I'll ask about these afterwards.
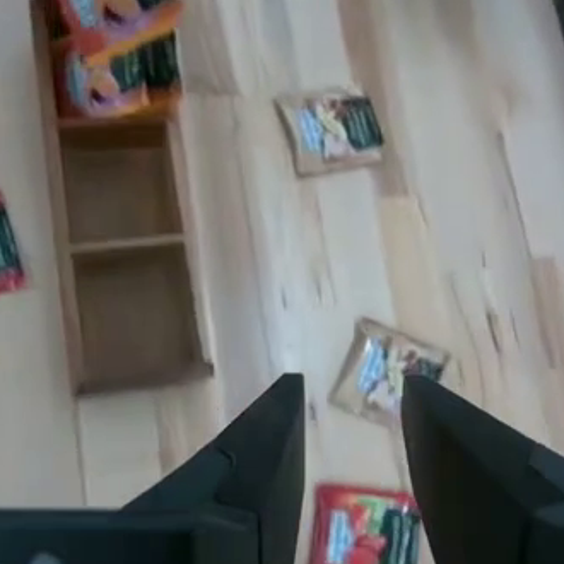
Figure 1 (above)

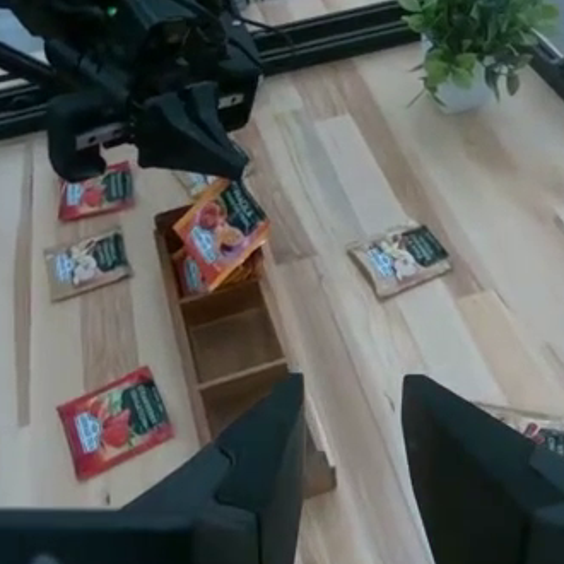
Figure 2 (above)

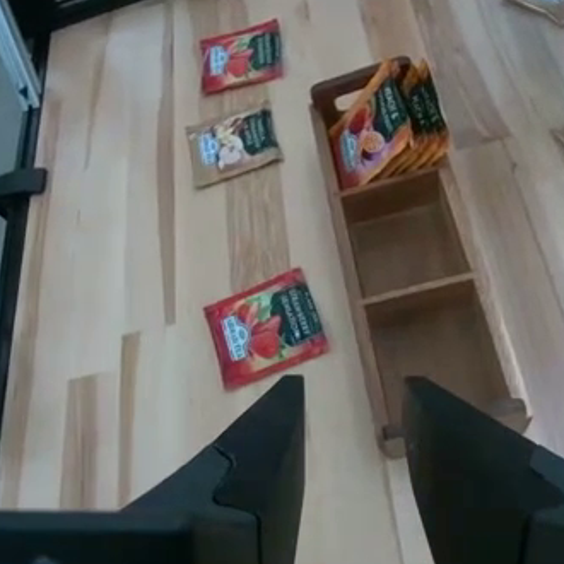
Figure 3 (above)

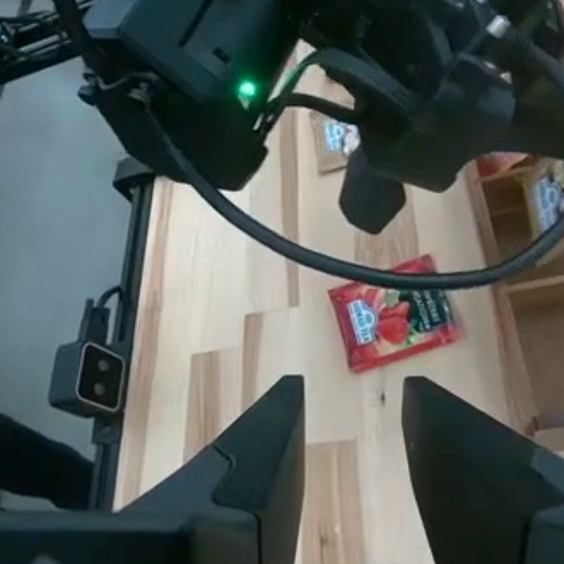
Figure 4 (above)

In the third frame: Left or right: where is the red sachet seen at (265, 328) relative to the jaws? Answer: left
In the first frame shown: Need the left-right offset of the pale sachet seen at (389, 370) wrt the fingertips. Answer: 5.0 cm to the right
